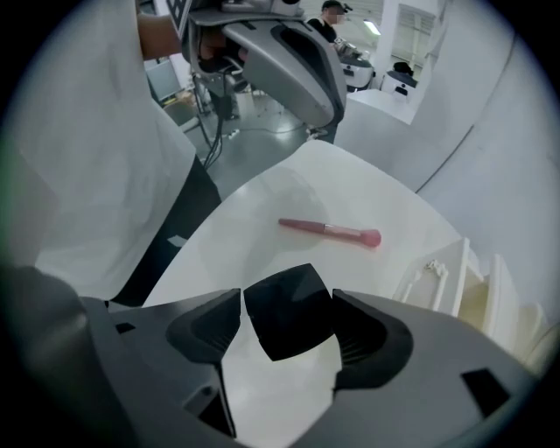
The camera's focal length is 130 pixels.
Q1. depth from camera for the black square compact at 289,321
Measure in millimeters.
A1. Looks like 92 mm.

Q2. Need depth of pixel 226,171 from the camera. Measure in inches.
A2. Approximately 53.2 in.

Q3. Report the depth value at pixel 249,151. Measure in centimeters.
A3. It's about 149.1 cm away.

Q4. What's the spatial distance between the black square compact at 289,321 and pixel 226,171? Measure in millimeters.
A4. Just about 1570 mm.

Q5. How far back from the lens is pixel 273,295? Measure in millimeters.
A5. About 98 mm from the camera.

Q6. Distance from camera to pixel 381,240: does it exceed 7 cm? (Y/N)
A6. Y.

